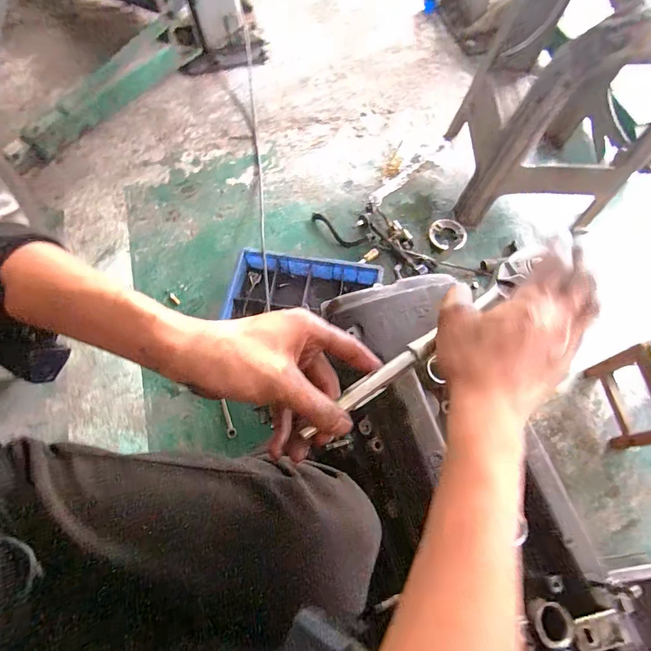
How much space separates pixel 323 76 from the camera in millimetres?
1613

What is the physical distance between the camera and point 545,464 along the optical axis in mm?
388

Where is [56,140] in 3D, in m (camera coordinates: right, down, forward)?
(-1.011, -0.694, 1.340)

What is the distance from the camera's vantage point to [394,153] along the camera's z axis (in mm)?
1409

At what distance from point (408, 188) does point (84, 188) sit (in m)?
1.20

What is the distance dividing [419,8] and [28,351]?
2.41 metres

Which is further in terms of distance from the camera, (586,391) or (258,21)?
(258,21)

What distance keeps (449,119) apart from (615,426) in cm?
125.8

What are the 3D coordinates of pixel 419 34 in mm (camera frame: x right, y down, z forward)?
(459, -1421, 1785)

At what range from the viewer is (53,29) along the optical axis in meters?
1.75

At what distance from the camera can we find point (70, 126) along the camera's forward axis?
133.5cm

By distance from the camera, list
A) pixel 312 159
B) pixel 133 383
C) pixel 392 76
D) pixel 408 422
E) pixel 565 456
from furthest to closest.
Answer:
pixel 392 76 → pixel 312 159 → pixel 133 383 → pixel 565 456 → pixel 408 422

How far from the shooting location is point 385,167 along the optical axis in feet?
4.58

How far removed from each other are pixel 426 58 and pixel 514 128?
36.87 inches

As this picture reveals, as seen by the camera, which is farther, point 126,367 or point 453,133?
point 453,133

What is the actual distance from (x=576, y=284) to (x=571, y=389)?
39.13 inches

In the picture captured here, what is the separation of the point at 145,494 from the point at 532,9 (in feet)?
4.67

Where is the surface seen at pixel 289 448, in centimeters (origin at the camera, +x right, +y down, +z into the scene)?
(-2.5, 8.4, 24.1)

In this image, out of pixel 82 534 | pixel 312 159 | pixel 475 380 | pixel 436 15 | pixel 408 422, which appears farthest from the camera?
pixel 436 15

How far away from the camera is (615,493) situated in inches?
36.81

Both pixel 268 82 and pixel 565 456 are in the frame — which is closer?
pixel 565 456

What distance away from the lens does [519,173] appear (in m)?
1.11

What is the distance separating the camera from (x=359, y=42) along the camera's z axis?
1847 millimetres
